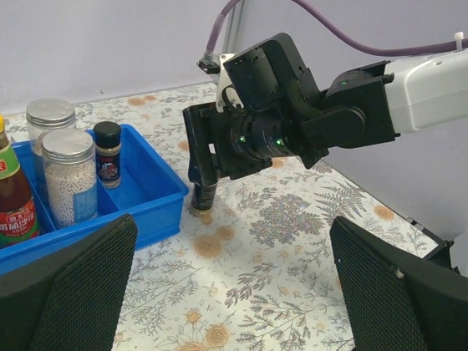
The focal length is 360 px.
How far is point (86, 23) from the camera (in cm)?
72.9
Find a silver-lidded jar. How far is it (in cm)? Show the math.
Pixel: (67, 143)
Opposite edges: (46, 180), (95, 175)
Size in pixels = √((95 − 46)² + (180 − 175)²) = 49 px
Real size ≈ 5.6 cm
Distance from the camera = focal length × real size / size in pixels = 360 × 5.6 / 49 = 41.1 cm
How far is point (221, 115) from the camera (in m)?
0.435
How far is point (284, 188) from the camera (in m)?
0.699
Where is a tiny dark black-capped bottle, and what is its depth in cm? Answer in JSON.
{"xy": [106, 130], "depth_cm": 53.4}
